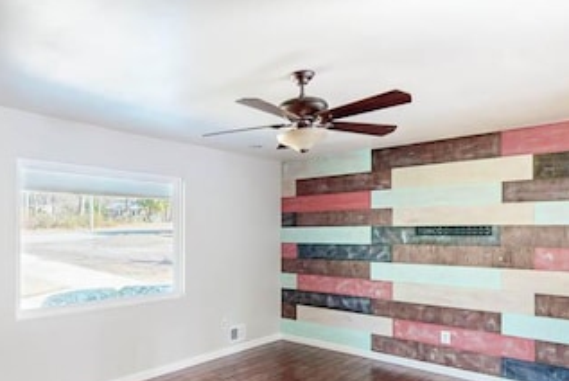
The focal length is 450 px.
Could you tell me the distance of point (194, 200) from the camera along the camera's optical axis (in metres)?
4.91

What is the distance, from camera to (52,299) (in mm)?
3537

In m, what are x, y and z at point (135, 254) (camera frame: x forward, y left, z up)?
(4.32, 1.53, -0.66)

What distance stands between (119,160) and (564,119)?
397 centimetres

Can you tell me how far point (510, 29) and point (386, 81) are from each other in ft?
2.71

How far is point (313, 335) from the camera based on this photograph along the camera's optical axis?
18.9 ft

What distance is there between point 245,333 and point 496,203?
10.2ft

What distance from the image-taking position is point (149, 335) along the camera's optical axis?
4.27m

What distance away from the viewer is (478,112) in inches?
157

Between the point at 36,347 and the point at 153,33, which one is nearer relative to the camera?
the point at 153,33

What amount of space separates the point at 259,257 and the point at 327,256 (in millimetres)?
867

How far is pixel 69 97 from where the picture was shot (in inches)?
122

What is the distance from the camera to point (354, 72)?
2930mm

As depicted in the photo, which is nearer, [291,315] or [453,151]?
[453,151]

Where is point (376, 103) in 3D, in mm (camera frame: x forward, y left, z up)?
(2611, -470, 459)

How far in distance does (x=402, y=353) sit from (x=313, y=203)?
6.76 ft

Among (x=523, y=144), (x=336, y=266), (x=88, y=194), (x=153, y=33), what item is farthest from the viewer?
(x=336, y=266)

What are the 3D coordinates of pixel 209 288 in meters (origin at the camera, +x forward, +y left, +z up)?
(5.02, 0.90, -1.15)

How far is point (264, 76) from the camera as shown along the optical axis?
2.92m

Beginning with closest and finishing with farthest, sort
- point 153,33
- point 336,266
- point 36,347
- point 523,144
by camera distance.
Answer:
point 153,33 → point 36,347 → point 523,144 → point 336,266

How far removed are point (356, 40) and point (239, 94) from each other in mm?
1026

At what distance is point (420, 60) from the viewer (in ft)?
9.10

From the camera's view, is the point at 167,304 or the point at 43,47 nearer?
the point at 43,47
